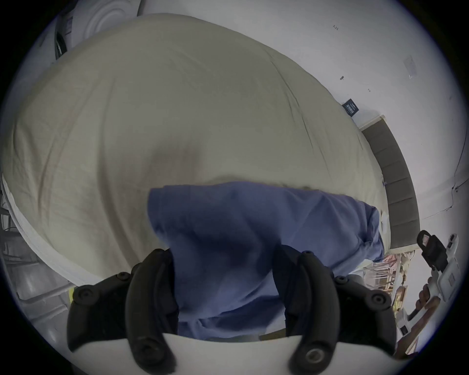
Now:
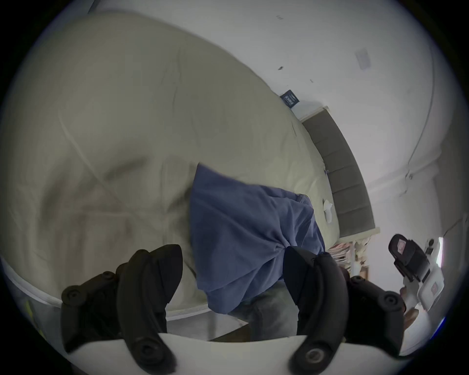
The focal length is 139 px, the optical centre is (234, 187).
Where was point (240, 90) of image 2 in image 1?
[326, 110]
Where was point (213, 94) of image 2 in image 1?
[318, 119]
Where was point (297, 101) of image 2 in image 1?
[357, 110]
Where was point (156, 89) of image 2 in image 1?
[292, 116]
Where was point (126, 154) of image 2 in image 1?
[302, 175]
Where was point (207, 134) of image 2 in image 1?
[329, 159]
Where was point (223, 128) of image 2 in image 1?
[333, 152]
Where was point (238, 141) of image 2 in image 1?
[340, 162]
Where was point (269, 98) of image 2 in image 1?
[339, 112]
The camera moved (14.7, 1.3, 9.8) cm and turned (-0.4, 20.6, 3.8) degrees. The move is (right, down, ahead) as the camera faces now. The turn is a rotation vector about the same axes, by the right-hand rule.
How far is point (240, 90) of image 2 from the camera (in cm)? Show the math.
Match in image 1: (326, 110)
Lens distortion: too large to triangulate
Depth by eye ≈ 39.8 cm
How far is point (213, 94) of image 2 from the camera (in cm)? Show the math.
Match in image 1: (318, 119)
Lens distortion: too large to triangulate
Depth by eye ≈ 27.5 cm
